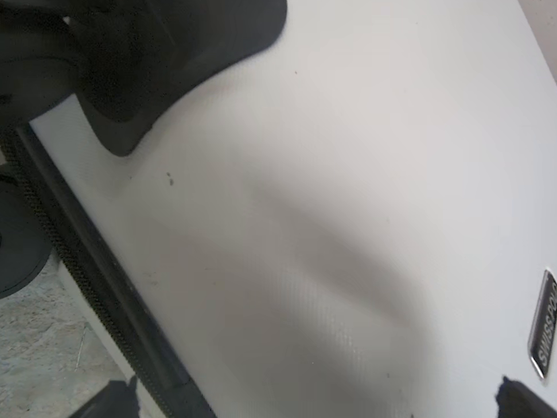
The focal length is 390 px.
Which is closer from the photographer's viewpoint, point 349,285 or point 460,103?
point 349,285

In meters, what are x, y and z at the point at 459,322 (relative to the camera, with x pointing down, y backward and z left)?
(0.035, -0.125, -0.060)

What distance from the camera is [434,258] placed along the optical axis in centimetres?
12.4

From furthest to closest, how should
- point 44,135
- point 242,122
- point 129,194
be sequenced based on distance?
point 44,135
point 129,194
point 242,122

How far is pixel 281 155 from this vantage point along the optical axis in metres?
0.11

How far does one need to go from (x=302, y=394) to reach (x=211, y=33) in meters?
0.10

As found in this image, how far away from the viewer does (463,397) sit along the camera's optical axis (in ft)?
0.38

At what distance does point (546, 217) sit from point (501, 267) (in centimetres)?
7.9

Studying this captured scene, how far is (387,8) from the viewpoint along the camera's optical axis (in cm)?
15.1

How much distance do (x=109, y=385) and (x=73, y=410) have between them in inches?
7.67

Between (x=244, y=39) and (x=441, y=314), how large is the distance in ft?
0.32

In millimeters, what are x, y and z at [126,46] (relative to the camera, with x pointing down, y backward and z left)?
(-44, -113, 43)

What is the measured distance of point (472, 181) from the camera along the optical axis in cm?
15.6

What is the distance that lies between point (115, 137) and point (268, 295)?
6.8 cm

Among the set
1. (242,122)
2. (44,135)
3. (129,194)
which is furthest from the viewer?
(44,135)

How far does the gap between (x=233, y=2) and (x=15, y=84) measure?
61mm

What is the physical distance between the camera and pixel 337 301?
0.356 ft

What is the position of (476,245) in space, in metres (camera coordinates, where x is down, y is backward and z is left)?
(0.013, -0.144, -0.078)

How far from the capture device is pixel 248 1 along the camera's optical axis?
0.350 ft

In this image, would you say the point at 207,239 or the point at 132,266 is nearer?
the point at 207,239

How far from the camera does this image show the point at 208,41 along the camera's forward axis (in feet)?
0.33

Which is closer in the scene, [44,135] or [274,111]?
[274,111]

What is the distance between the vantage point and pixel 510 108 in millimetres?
209
